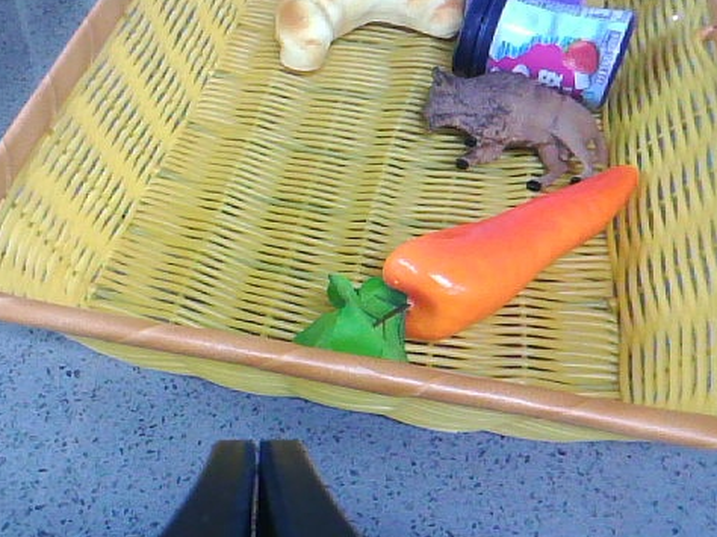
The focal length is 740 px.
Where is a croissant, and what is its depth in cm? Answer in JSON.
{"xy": [325, 2], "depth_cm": 40.7}
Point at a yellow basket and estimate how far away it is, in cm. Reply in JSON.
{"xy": [164, 211], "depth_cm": 35.3}
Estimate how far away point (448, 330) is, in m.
0.288
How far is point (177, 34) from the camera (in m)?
0.390
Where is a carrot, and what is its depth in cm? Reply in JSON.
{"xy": [457, 274], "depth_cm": 28.3}
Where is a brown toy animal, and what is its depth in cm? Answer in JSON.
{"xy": [504, 111], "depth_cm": 35.5}
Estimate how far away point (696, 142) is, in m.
0.316
